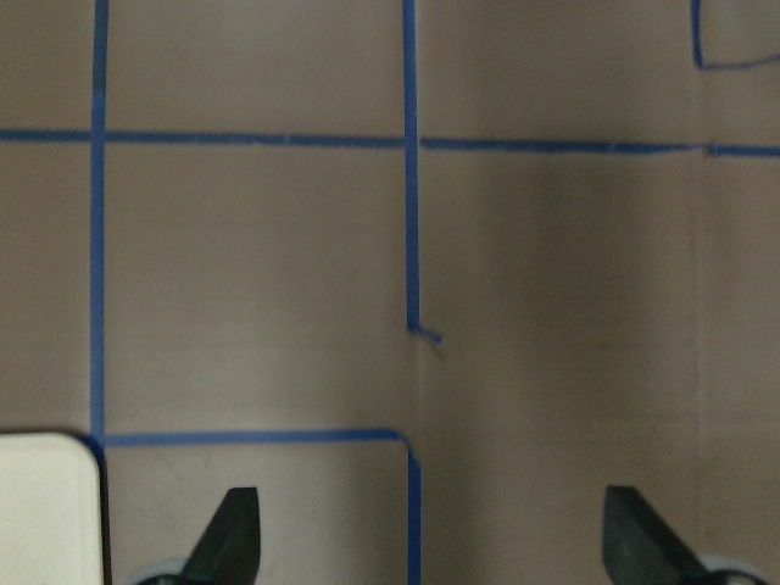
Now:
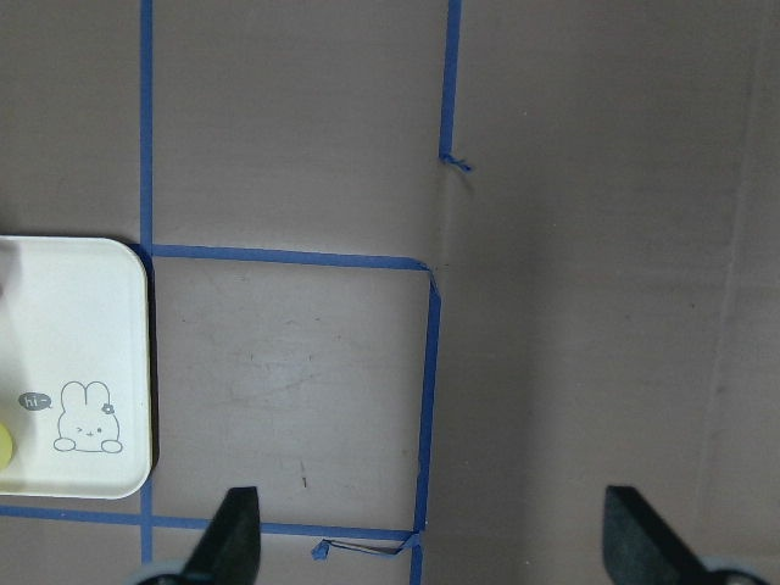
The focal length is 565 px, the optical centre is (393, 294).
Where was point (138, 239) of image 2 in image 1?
[88, 430]
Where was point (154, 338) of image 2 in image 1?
[107, 538]
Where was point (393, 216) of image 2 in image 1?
[364, 386]
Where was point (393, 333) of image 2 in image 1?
[371, 509]
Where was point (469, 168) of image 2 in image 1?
[439, 337]
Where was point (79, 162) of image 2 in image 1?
[23, 352]
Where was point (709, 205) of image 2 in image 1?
[673, 354]
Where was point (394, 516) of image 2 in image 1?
out of view
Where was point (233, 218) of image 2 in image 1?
[194, 400]
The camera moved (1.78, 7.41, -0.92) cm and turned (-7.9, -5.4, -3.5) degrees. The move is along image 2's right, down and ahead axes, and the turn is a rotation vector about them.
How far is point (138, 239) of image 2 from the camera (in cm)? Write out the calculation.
Match in image 1: (88, 430)
Lens distortion: small
Without the rotation = (88, 430) rotated by (7.9, 5.4, 3.5) degrees = (154, 330)
Shift in y = 330 - 239 = 91 px
Pixels from centre = 330 - 294 = 36 px
Depth = (focal length * move down - pixels from centre * move ahead) / shift = (565 * 7.41 - 36 * (-0.92)) / 91 = (4186.65 - (-33.12)) / 91 = 4219.77 / 91 = 46.4 cm
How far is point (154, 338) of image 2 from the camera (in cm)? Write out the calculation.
Match in image 1: (107, 538)
Lens distortion: small
Without the rotation = (107, 538) rotated by (7.9, 5.4, 3.5) degrees = (171, 428)
Shift in y = 428 - 338 = 90 px
Pixels from centre = 428 - 294 = 134 px
Depth = (focal length * move down - pixels from centre * move ahead) / shift = (565 * 7.41 - 134 * (-0.92)) / 90 = (4186.65 - (-123.28)) / 90 = 4309.93 / 90 = 47.9 cm
